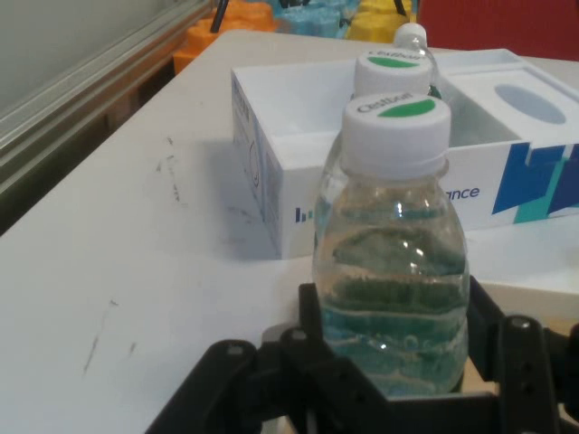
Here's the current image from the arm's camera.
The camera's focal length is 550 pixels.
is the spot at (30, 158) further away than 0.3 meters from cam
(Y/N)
Y
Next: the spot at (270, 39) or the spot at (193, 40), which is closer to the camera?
the spot at (270, 39)
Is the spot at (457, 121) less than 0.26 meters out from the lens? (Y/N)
N
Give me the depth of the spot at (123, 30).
approx. 0.983 meters
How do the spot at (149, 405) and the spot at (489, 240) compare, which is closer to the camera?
the spot at (149, 405)
